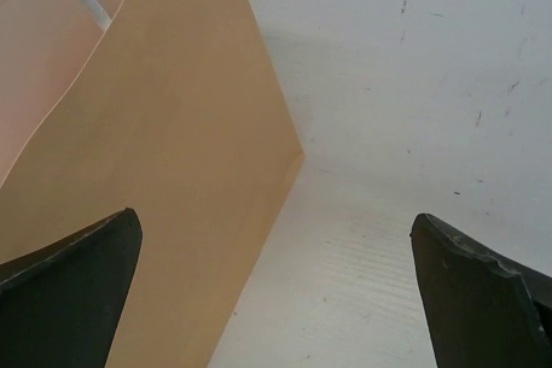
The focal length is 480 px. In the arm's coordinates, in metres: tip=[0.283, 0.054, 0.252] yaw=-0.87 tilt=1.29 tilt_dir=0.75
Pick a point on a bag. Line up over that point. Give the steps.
Bag: pixel (172, 128)
Where the gripper would land: (337, 309)
Error right in the picture ≈ -0.051 m
Error up in the picture ≈ 0.051 m
Picture right, in the arm's axes = (cos(yaw), sin(yaw)) = (cos(-0.87), sin(-0.87)) = (0.645, -0.764)
Picture up, in the arm's axes = (-sin(yaw), cos(yaw)) = (0.764, 0.645)
Move = error right × picture right + error up × picture up = -0.051 × (0.645, -0.764) + 0.051 × (0.764, 0.645) = (0.006, 0.072) m
Target = tip + move = (0.283, 0.054) + (0.006, 0.072) = (0.289, 0.126) m
Length of the move = √(0.006² + 0.072²) = 0.072 m
Lined up before the move (within 0.02 m)? 0.072 ≥ 0.02, so no
